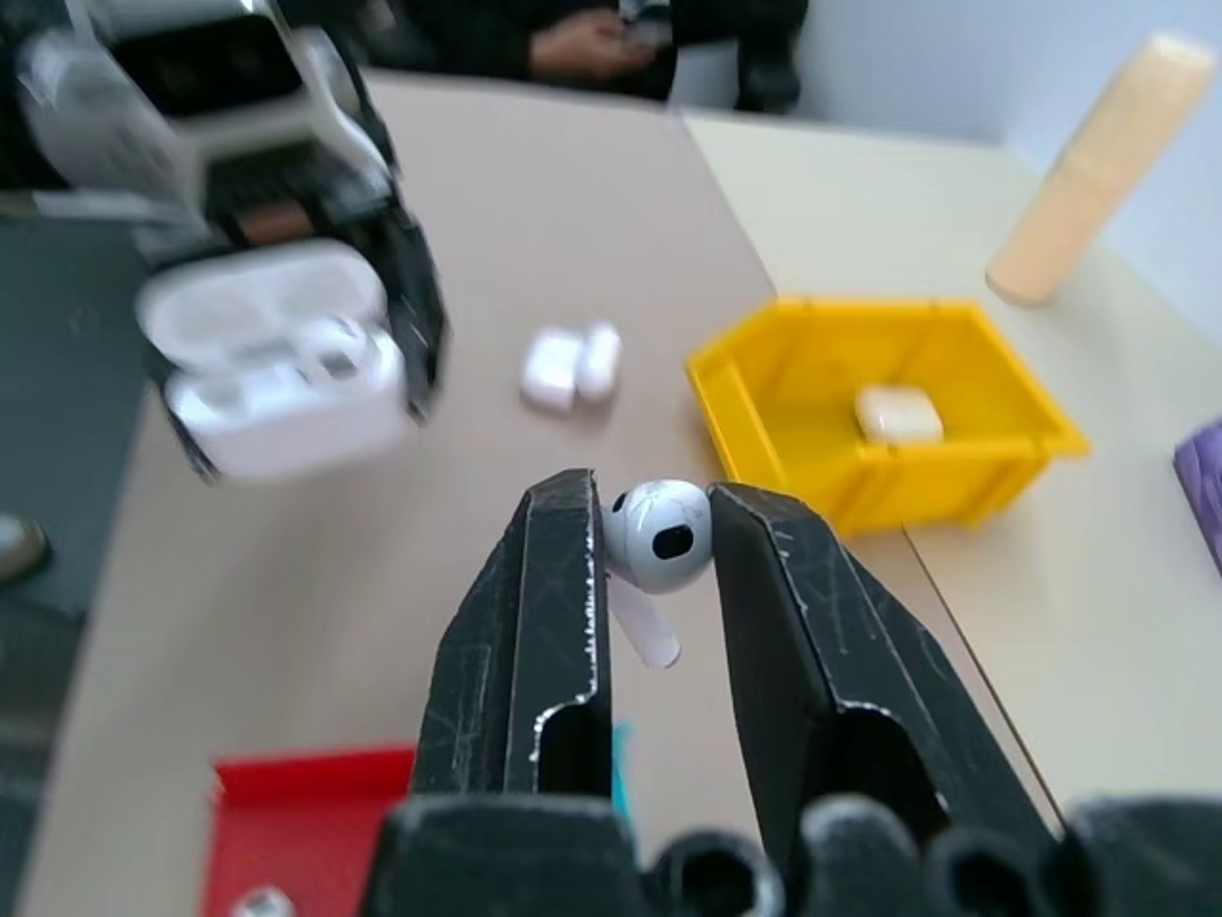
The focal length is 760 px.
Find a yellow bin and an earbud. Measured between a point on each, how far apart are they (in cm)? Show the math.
Yellow bin: pixel (778, 383), depth ≈ 42.7 cm
Earbud: pixel (659, 524), depth ≈ 9.5 cm
Gap across the image ≈ 10.5 cm
Depth gap = 42.7 − 9.5 = 33.2 cm
Straight-line distance = √(gap across the image² + depth gap²) = √(10.5² + 33.2²) = 34.8 cm
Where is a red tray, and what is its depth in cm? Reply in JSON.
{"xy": [298, 820], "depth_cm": 26.7}
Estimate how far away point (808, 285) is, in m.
0.568
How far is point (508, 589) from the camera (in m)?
0.069
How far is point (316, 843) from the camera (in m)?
0.263
